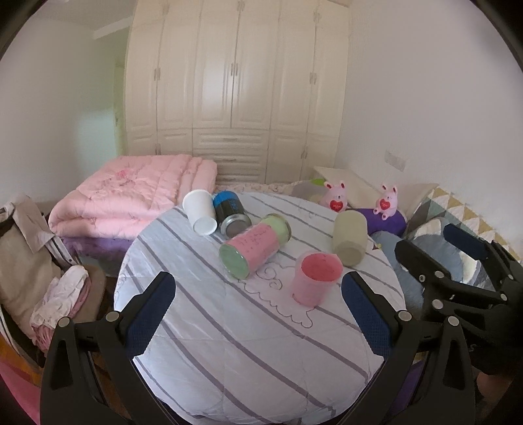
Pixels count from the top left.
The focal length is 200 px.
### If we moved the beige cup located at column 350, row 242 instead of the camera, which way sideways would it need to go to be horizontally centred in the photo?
Left

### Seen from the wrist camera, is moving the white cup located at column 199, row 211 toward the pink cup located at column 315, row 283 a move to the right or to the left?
Right

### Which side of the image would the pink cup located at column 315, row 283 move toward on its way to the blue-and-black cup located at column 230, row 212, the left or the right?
Left

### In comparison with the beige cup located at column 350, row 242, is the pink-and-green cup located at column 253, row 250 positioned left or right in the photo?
Left

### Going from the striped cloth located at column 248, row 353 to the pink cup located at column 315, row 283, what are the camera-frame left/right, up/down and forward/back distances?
Right 8.8 centimetres, up 8.3 centimetres and forward 3.8 centimetres

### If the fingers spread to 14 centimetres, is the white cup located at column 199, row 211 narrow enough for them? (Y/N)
Y

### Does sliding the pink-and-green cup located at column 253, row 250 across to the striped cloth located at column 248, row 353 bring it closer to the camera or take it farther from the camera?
Closer

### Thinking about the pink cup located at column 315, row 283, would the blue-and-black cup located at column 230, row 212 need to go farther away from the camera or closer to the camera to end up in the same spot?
Closer

